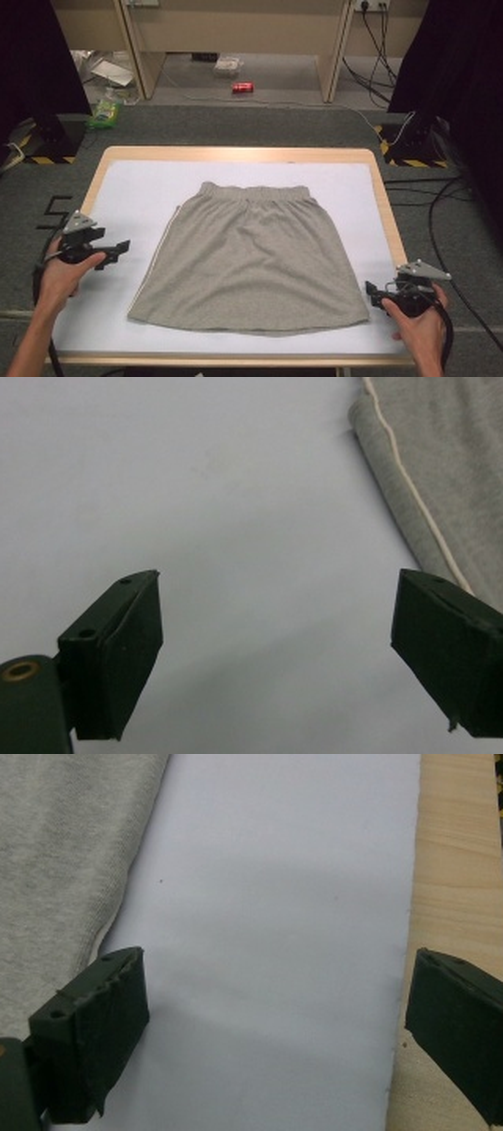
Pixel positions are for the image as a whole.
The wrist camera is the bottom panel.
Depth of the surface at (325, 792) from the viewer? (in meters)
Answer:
0.151 m
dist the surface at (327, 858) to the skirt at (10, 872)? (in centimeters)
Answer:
11.5 cm
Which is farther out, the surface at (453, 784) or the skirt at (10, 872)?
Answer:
the surface at (453, 784)
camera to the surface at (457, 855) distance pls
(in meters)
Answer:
0.149 m
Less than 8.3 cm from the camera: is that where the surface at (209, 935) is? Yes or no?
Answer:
no
